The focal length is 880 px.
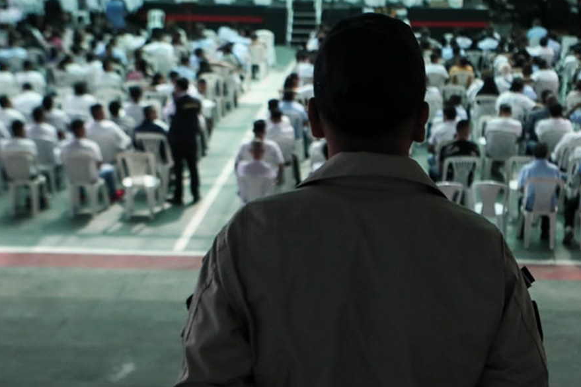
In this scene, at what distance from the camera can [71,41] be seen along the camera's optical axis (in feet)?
51.3

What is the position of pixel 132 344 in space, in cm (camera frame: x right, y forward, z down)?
(-93, 522, 89)

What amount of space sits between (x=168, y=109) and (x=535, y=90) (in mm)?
5007

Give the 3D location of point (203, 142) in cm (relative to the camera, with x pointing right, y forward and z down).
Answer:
(-103, 1068, -61)

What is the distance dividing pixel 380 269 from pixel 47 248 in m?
6.73

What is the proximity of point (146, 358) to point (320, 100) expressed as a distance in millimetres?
3720

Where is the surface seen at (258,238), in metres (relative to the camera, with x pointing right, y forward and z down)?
(-0.05, 1.47, 0.07)

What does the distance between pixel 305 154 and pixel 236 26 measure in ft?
25.0

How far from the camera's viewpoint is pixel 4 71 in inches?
468

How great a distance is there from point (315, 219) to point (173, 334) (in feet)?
13.5

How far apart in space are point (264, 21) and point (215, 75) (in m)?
7.78

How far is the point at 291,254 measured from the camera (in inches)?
57.5

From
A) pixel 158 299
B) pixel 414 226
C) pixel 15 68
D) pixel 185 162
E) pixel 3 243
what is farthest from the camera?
pixel 15 68

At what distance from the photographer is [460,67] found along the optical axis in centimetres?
1265

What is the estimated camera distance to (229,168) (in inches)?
413

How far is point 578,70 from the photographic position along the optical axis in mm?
12994

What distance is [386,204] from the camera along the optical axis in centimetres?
147

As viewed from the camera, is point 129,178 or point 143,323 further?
point 129,178

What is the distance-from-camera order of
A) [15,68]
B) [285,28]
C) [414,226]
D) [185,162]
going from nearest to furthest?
[414,226]
[185,162]
[15,68]
[285,28]

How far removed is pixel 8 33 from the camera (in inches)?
583

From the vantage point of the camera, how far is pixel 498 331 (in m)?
1.46

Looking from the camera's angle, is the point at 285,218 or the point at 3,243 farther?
the point at 3,243
